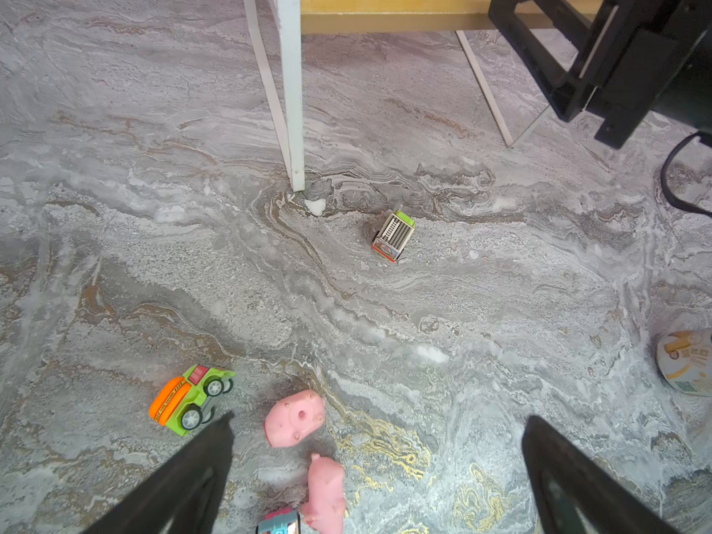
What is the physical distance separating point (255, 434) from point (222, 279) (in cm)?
12.4

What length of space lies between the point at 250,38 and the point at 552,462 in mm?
445

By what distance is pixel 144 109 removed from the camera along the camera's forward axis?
1.012ft

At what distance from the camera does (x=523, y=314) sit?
12.39 inches

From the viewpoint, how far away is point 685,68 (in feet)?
0.394

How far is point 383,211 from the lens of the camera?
32.1 cm

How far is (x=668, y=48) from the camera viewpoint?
10.8 cm

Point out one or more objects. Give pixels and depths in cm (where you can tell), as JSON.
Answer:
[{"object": "orange-green truck", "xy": [188, 400], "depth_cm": 22.2}, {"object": "white shelf leg", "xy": [294, 115], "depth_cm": 21.8}, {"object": "brown-green truck", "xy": [393, 235], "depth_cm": 27.4}, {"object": "pink-blue truck", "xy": [280, 524]}, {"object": "pig", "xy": [294, 418], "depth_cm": 22.9}]

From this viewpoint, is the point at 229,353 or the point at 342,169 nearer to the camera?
the point at 229,353

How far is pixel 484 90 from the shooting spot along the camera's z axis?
1.307 feet

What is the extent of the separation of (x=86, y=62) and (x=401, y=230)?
346 millimetres

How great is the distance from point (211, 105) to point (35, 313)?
0.225 metres

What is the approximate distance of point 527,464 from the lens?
0.301 feet

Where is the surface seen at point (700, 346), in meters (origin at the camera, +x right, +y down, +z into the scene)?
(0.354, 0.077, 0.282)

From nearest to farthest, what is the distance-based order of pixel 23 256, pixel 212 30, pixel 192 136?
1. pixel 23 256
2. pixel 192 136
3. pixel 212 30

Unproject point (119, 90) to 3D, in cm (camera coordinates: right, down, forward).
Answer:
(-23.0, -16.3, 31.0)

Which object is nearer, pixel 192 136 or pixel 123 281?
pixel 123 281

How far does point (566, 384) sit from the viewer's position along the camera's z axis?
30.0cm
